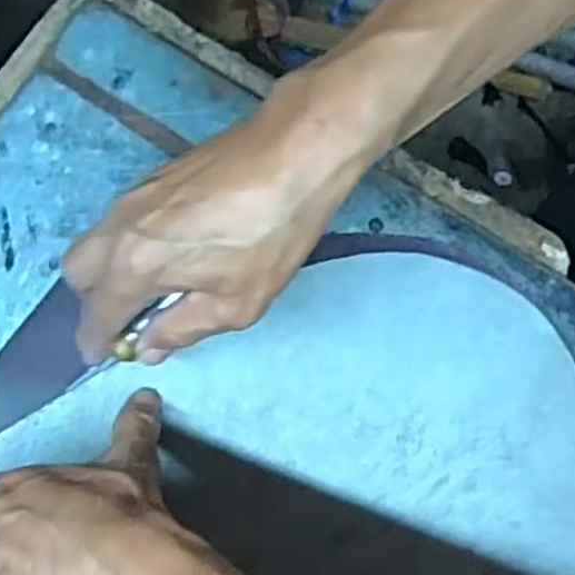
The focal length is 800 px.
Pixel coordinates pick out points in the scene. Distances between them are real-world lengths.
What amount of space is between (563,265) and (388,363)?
108 mm

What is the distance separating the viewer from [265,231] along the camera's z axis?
0.996 ft

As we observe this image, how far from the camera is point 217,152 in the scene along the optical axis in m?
0.32

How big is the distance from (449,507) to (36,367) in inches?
8.40

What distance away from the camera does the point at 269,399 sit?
1.294 ft

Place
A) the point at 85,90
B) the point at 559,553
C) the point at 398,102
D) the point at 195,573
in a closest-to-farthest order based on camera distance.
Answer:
the point at 195,573
the point at 398,102
the point at 559,553
the point at 85,90

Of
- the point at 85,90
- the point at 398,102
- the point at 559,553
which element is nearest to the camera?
the point at 398,102

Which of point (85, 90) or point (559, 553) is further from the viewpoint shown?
point (85, 90)

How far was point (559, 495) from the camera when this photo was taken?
38.5 centimetres

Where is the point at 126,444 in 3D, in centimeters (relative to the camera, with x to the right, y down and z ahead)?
(-6.9, 6.7, 33.7)

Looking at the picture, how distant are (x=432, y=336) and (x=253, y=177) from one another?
15.1 cm

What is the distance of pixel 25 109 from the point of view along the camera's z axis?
0.42m

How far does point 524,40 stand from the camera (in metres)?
0.32

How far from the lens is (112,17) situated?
44.1 cm

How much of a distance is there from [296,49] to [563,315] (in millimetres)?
1213

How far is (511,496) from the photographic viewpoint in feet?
1.26

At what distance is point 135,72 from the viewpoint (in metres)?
0.43

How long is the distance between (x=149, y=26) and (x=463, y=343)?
0.24 meters

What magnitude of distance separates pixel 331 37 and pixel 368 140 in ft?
4.28

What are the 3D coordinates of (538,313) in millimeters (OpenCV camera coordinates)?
(126, 13, 413)

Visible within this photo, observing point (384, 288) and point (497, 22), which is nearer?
point (497, 22)

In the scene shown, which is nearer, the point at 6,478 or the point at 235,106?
the point at 6,478

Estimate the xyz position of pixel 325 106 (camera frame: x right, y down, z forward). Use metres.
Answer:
(0.014, -0.068, 0.301)
